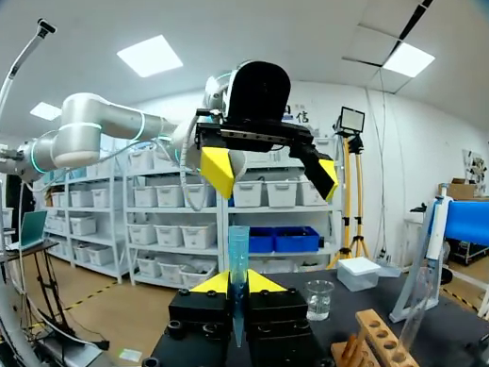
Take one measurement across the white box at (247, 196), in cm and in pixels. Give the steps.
Real size ≈ 23.3 cm
Endpoints: (247, 181), (247, 207)
Apparent size = 207 - 181 = 26 px
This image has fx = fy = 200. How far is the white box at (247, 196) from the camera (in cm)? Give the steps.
Depth = focal length * real size / apparent size = 200 * 23.3 / 26 = 179.2 cm
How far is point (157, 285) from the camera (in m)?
2.116
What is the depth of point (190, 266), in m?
2.006
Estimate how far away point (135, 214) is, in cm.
252.7
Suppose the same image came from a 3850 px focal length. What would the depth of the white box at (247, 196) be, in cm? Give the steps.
Depth = focal length * real size / apparent size = 3850 * 23.3 / 26 = 3450.2 cm
